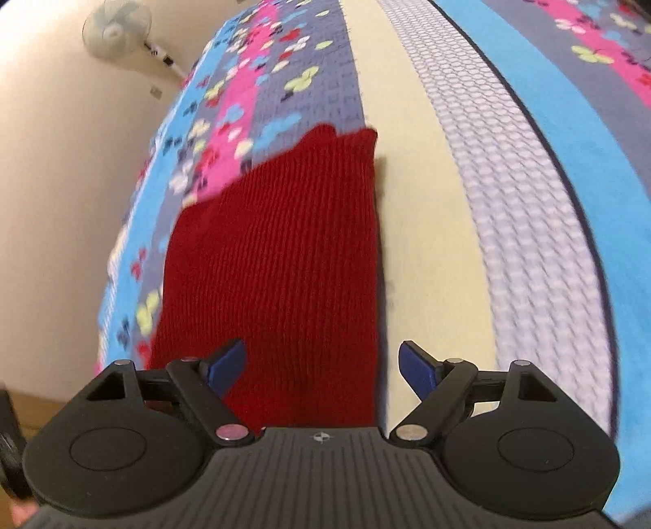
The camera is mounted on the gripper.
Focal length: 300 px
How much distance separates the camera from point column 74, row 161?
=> Looks like 108 cm.
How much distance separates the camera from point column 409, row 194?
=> Looks like 30 cm.
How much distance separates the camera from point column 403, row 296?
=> Looks like 26 cm.
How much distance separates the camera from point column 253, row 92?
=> Looks like 55 cm.
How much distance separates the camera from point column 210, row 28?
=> Looks like 139 cm.
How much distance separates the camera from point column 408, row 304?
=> Looks like 26 cm.
